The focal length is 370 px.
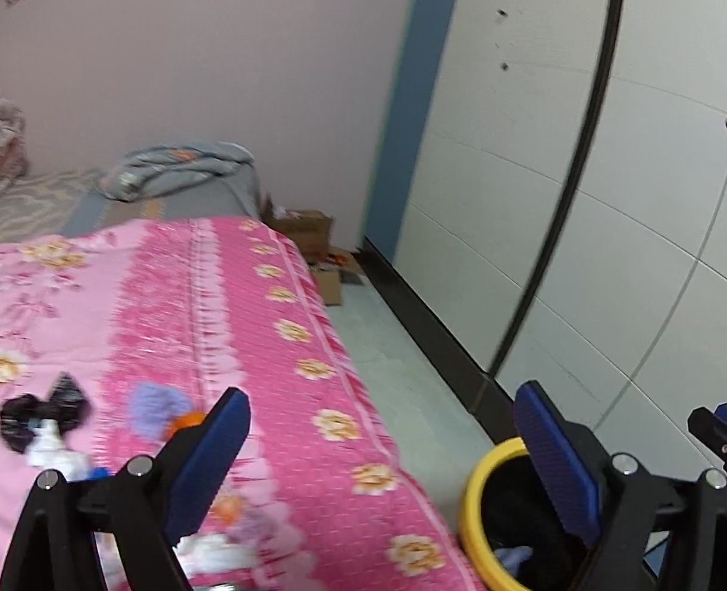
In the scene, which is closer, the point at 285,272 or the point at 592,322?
the point at 285,272

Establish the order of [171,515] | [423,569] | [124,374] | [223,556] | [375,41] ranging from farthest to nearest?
[375,41]
[124,374]
[423,569]
[223,556]
[171,515]

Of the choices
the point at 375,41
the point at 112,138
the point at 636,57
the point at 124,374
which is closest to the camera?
the point at 124,374

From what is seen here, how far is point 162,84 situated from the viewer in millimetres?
1221

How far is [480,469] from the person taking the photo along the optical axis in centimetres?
39.9

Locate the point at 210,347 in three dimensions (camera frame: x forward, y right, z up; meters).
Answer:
(0.445, -0.200, -0.068)

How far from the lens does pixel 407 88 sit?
1.462 meters

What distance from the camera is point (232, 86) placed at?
4.428 ft

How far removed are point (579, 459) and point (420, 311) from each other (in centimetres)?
142.2

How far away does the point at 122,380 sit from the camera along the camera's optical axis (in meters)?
0.357

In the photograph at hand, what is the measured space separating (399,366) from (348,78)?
131.3cm

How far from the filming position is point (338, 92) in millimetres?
1528

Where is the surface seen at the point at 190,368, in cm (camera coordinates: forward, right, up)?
(40.1, -21.0, -8.8)

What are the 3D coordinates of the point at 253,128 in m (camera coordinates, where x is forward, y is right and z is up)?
(1.489, -0.510, 0.753)

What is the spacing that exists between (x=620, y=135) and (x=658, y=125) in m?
0.107

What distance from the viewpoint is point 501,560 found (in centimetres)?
46.6

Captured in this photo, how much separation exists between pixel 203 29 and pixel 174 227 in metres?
1.089

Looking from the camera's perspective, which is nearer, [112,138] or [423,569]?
[423,569]

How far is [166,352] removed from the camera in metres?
0.414

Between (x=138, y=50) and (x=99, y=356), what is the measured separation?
147.9cm

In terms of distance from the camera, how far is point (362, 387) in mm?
501

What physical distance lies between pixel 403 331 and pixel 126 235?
3.900ft

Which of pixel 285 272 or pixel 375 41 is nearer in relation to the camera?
pixel 285 272
